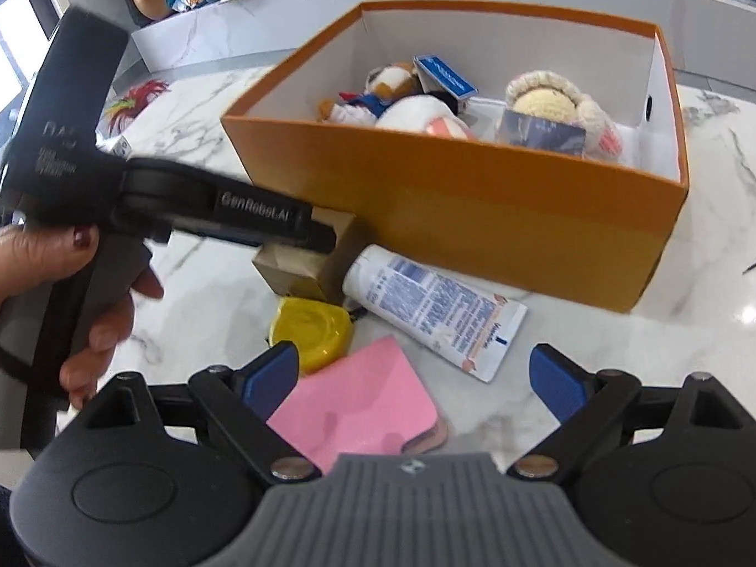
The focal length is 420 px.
[request] To make space for a caption beside the white tube, away from the red feather toy, should the image be padded on the right or left edge?
[reply] right
[request] Sweeping your eyes across from the left edge, would the red feather toy be seen before or after the midpoint?
[reply] before
[request] Would it be a mistake to say the red feather toy is farther from the camera than the pink notepad?
[reply] no
